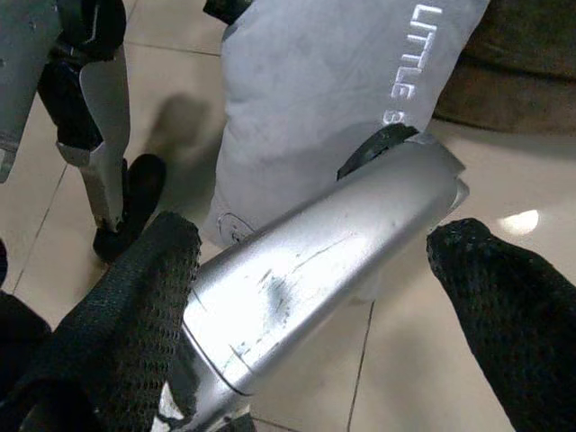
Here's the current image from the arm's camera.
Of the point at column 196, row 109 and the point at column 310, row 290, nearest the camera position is the point at column 310, row 290.
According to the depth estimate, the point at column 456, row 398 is 50 cm from the camera.
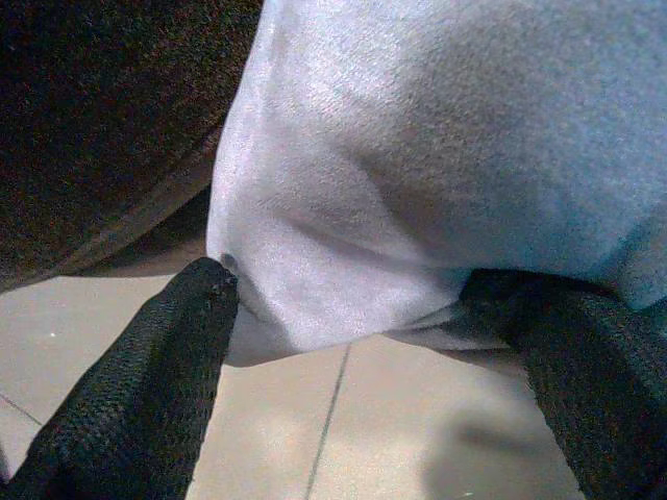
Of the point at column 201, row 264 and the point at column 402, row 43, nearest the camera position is the point at column 402, row 43.
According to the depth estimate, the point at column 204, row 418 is 8 cm from the camera.
